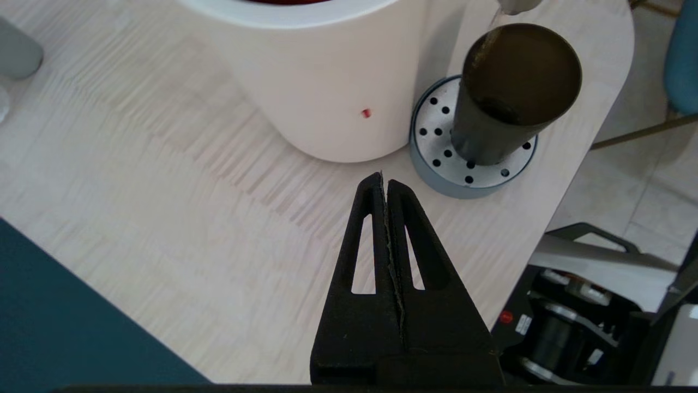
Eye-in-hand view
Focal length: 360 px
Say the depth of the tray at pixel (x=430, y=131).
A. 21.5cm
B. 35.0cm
B. 35.0cm

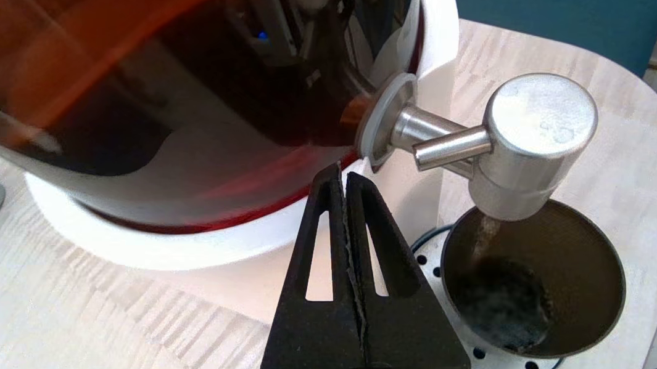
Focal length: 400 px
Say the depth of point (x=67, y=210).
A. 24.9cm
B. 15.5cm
B. 15.5cm

